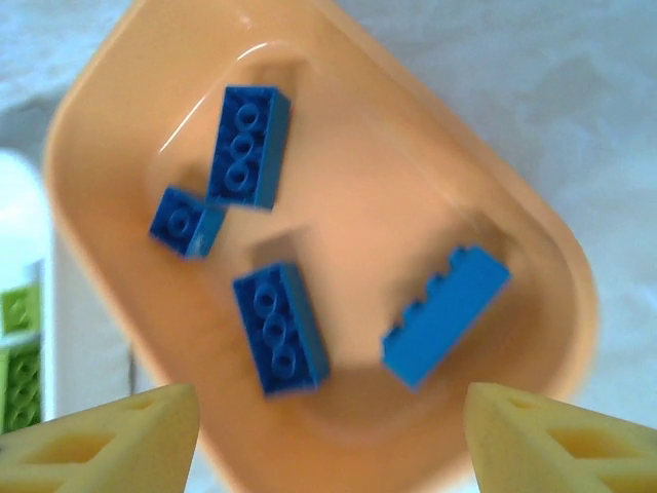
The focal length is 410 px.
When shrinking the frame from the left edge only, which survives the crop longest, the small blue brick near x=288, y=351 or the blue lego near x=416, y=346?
the blue lego

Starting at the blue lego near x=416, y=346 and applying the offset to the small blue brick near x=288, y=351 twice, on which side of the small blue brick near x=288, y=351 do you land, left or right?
left

